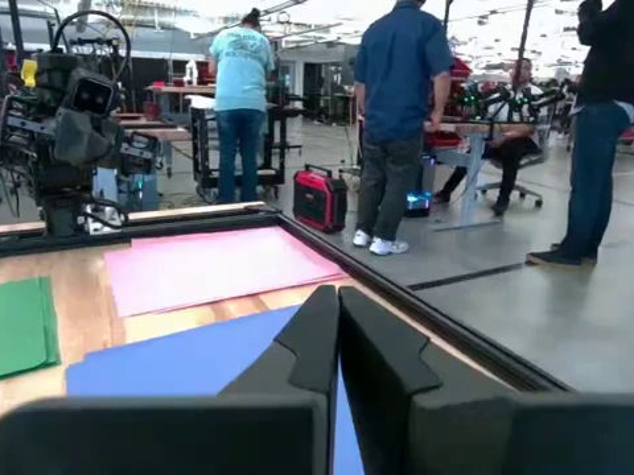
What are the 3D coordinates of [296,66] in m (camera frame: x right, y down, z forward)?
(-0.228, -1.845, 4.609)

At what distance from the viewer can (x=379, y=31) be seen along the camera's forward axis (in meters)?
2.033

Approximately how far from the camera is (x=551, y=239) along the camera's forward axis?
2.987m

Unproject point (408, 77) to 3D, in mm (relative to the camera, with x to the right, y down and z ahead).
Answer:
(427, -752, 2022)

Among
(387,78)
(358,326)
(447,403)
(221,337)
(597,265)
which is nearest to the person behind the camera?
(447,403)

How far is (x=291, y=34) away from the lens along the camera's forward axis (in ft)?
14.937

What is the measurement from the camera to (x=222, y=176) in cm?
323.1

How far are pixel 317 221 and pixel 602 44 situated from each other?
71.46 inches

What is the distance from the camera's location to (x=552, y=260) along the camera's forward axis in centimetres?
250.6

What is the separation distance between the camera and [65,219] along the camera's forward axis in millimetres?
652

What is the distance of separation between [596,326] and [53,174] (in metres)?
2.134

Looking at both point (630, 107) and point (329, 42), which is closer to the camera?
point (630, 107)

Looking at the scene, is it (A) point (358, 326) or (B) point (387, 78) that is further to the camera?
(B) point (387, 78)

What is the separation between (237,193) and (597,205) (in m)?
2.387

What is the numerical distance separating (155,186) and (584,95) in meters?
2.576

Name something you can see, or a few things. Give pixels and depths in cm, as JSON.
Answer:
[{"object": "table", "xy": [473, 131], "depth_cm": 262.3}]

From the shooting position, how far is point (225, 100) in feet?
9.730

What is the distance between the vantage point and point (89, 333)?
0.441 metres
